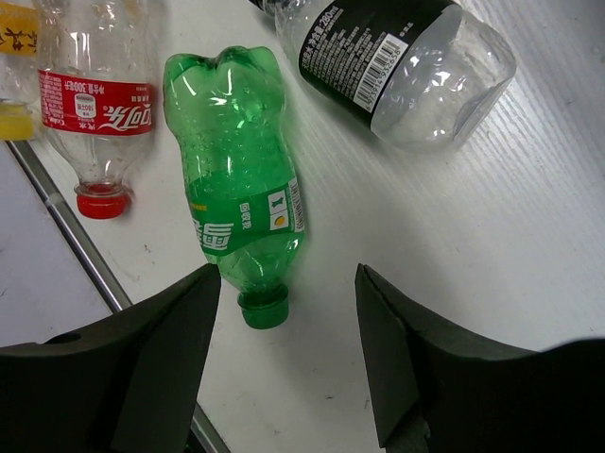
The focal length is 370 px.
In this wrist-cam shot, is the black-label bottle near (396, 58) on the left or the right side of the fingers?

right

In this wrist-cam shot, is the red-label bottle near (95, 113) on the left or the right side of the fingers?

left

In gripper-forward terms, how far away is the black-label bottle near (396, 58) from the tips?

Estimated 60 millimetres.

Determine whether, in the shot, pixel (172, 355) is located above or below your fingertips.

Pixel (172, 355) appears below the fingertips in the shot.

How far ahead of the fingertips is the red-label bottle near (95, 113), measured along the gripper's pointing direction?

104 millimetres more.

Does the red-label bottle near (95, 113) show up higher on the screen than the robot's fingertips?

Yes.

